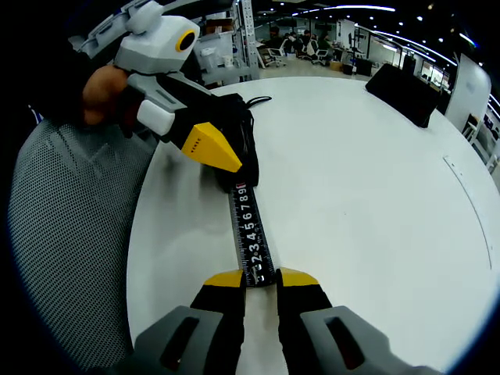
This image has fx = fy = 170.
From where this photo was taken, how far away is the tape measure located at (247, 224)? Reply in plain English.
The camera sees the tape measure located at (247, 224) at a depth of 0.136 meters.

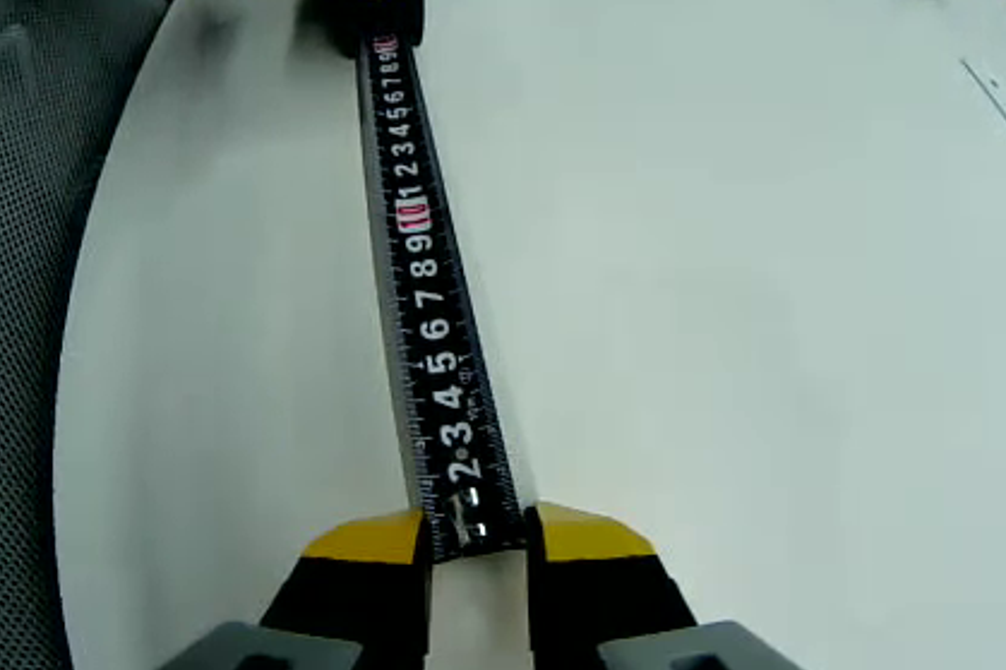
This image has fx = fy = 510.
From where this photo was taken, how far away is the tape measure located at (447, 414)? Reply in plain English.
The camera sees the tape measure located at (447, 414) at a depth of 0.126 meters.

